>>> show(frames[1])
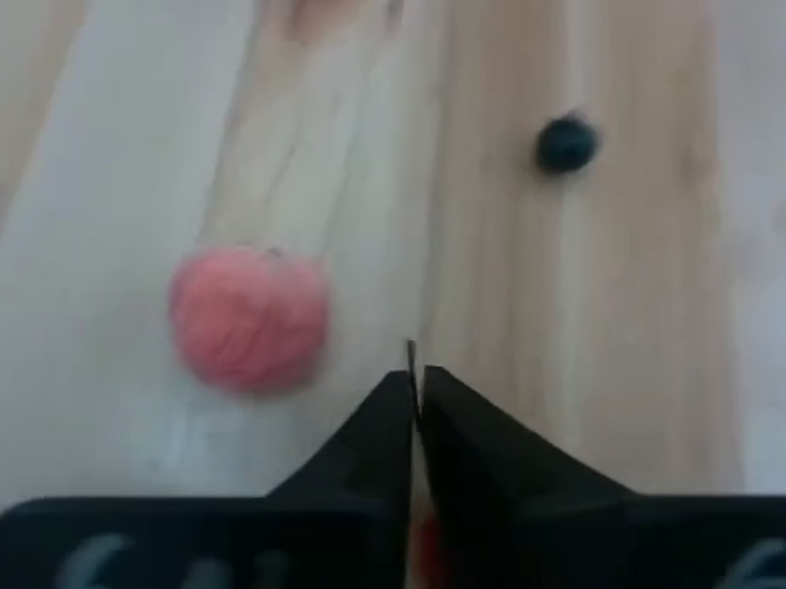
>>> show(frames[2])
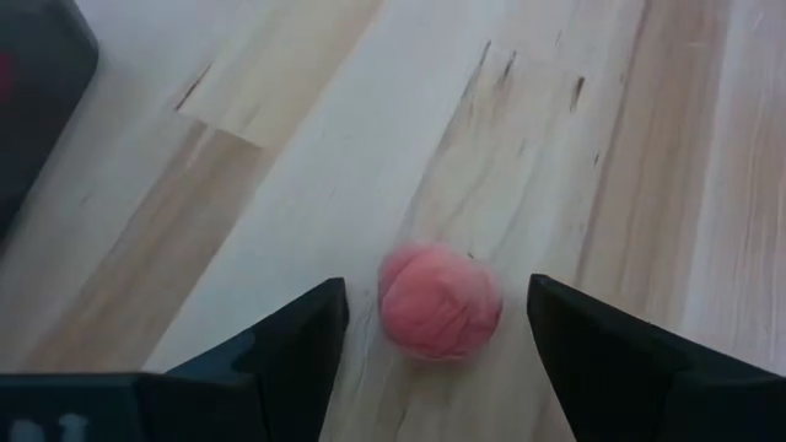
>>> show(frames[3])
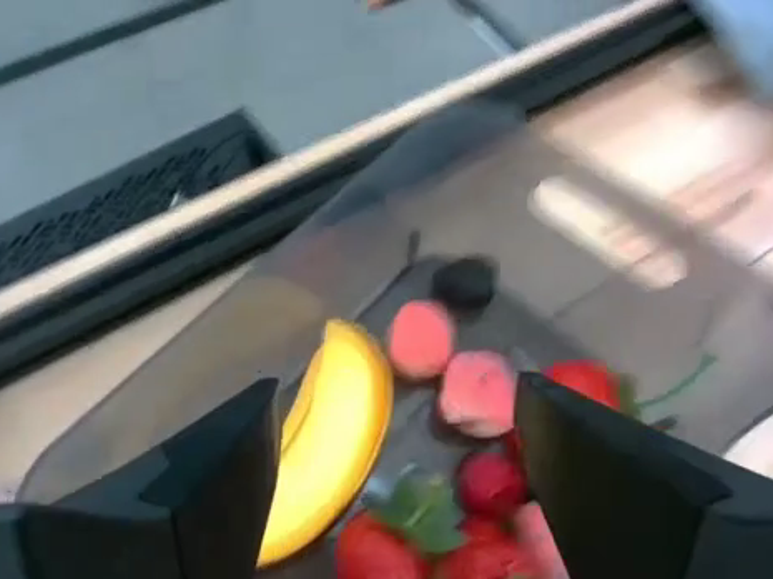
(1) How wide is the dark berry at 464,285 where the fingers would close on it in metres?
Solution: It measures about 0.028 m.
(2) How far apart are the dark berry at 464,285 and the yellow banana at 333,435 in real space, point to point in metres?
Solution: About 0.093 m apart.
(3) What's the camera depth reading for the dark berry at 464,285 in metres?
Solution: I'd estimate 0.235 m.
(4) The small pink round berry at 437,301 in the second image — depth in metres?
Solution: The small pink round berry at 437,301 in the second image sits about 0.092 m away.
